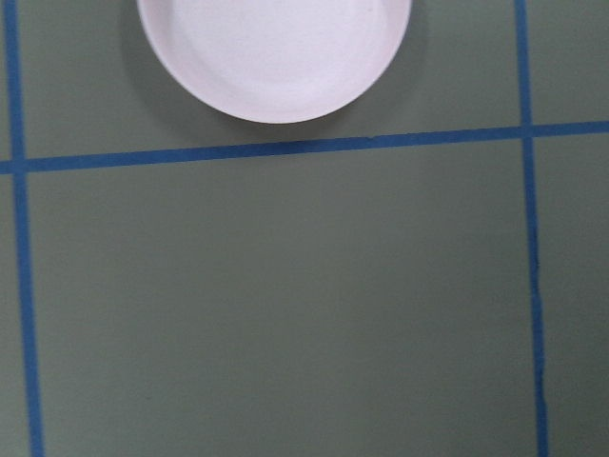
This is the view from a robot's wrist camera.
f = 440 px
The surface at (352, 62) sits 14 inches from the camera.
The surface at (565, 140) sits 15 inches from the camera.
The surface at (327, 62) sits 14 inches from the camera.
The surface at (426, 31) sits 14 inches from the camera.
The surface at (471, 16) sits 14 inches from the camera.
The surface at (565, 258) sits 15 inches from the camera.
